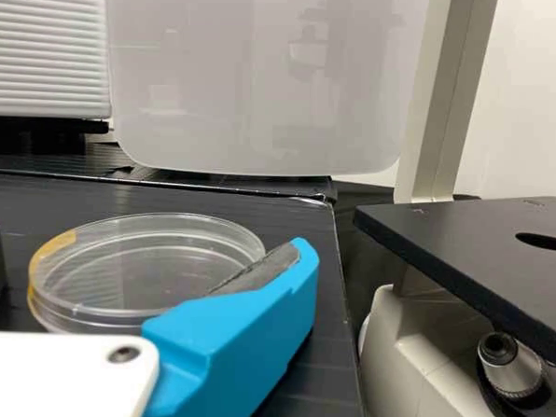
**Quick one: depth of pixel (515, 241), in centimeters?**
The depth is 21.2 centimeters.

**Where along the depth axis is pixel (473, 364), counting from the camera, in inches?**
Approximately 8.8 inches.

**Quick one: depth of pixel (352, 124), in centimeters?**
The camera is 37.6 centimeters from pixel (352, 124).

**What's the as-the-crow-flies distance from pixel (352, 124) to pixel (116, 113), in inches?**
Close to 8.2 inches.

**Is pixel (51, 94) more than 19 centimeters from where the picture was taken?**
yes

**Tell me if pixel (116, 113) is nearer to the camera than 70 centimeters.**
yes

